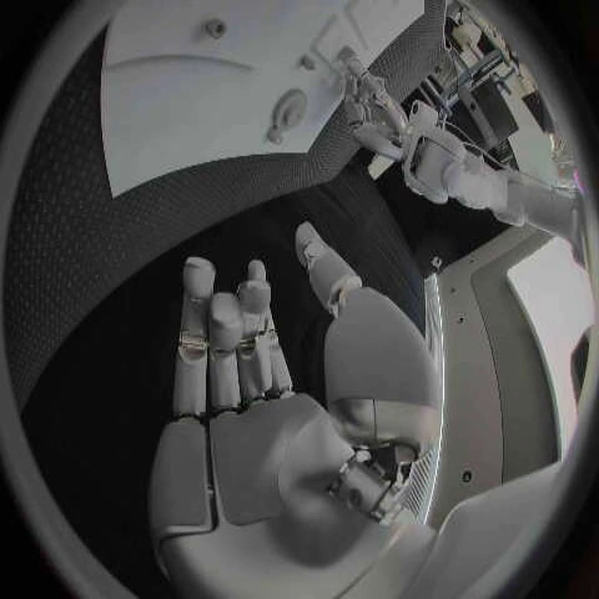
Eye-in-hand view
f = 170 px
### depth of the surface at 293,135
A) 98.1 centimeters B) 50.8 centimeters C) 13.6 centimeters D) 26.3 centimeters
D

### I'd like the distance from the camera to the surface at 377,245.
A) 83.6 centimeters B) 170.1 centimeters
B

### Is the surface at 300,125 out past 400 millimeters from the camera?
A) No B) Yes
A

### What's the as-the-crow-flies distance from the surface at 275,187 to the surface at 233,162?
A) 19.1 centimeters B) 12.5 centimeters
A

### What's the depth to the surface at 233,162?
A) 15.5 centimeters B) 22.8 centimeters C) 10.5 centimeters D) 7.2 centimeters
B

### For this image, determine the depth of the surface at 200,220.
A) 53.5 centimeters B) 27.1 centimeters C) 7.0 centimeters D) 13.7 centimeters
B

